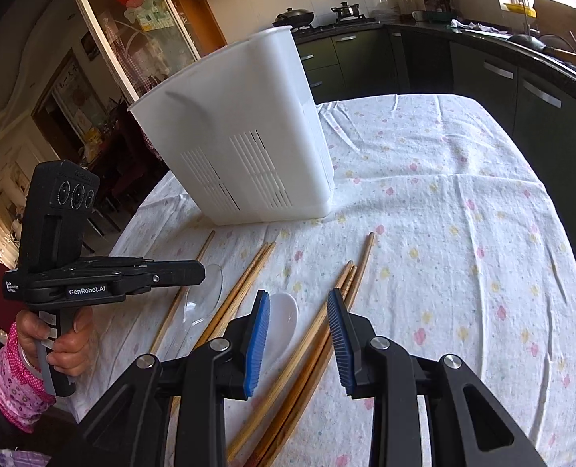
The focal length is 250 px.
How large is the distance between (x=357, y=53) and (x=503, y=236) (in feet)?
5.70

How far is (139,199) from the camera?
7.638 feet

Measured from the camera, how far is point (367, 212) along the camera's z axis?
0.20 meters

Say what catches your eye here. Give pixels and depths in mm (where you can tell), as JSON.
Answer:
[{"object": "white spoon", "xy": [281, 323], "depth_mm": 164}, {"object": "clear plastic spoon", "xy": [203, 297]}, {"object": "flowered white cloth", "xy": [457, 215], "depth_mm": 166}, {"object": "glass-door cabinet", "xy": [137, 36]}, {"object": "tall white utensil holder", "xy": [249, 144], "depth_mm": 167}]

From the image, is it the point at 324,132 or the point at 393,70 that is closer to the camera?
the point at 324,132

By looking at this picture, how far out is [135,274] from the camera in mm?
146

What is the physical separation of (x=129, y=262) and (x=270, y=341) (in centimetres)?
14.6

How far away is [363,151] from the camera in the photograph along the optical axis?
266 millimetres

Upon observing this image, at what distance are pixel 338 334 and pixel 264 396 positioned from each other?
8.6cm

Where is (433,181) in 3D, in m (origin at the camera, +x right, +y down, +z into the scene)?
(0.133, -0.049, 0.193)

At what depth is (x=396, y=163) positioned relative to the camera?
22.8 centimetres

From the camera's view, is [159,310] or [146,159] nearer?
[159,310]

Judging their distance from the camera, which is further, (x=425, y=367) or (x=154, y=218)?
(x=154, y=218)

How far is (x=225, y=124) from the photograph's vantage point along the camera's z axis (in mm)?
156

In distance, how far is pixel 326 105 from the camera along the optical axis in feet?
1.30

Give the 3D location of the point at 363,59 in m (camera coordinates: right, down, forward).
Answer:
(0.512, -1.215, 1.340)

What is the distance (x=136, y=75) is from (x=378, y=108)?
1.18 meters

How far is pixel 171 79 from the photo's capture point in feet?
0.43
